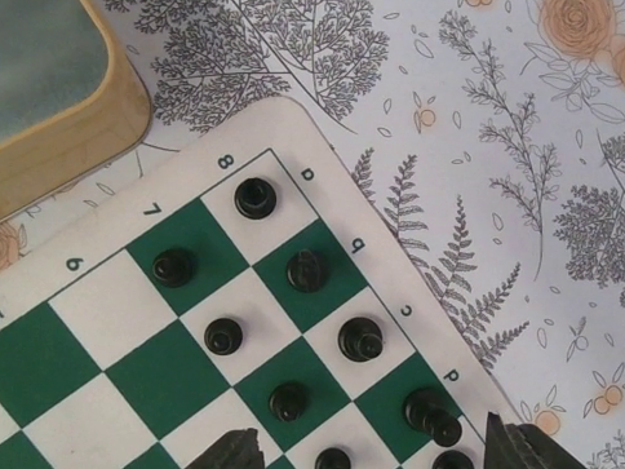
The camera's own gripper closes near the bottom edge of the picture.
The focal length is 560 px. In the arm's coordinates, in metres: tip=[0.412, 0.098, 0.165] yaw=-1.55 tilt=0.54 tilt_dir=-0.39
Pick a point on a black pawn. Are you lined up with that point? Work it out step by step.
Black pawn: at (428, 417)
Spot straight below the gripper: (311, 357)
Gap right in the picture ~ 0.046 m
Gap up in the picture ~ -0.023 m
Picture right, in the arm's axes = (cos(yaw), sin(yaw)) = (cos(-1.55), sin(-1.55)) = (0.021, -1.000)
Picture up, in the arm's axes = (-sin(yaw), cos(yaw)) = (1.000, 0.021)
Move = gap right * picture right + gap up * picture up = 0.046 * (0.021, -1.000) + (-0.023) * (1.000, 0.021) = (-0.022, -0.046) m
Target = tip + move = (0.412, 0.098) + (-0.022, -0.046) = (0.390, 0.052) m
Length of the move = sqrt((-0.022)**2 + (-0.046)**2) = 0.051 m
Lined up (within 0.02 m)? 0.051 >= 0.02, so no
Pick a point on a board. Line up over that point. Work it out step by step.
Board: at (13, 425)
Spot straight below the gripper: (311, 357)
Gap right in the picture ~ -0.120 m
Gap up in the picture ~ -0.024 m
Picture right, in the arm's axes = (cos(yaw), sin(yaw)) = (cos(-1.55), sin(-1.55)) = (0.021, -1.000)
Picture up, in the arm's axes = (-sin(yaw), cos(yaw)) = (1.000, 0.021)
Move = gap right * picture right + gap up * picture up = -0.120 * (0.021, -1.000) + (-0.024) * (1.000, 0.021) = (-0.027, 0.119) m
Target = tip + move = (0.412, 0.098) + (-0.027, 0.119) = (0.385, 0.217) m
Length of the move = sqrt((-0.027)**2 + 0.119**2) = 0.122 m
Lined up to begin with (within 0.02 m)? 0.122 >= 0.02, so no
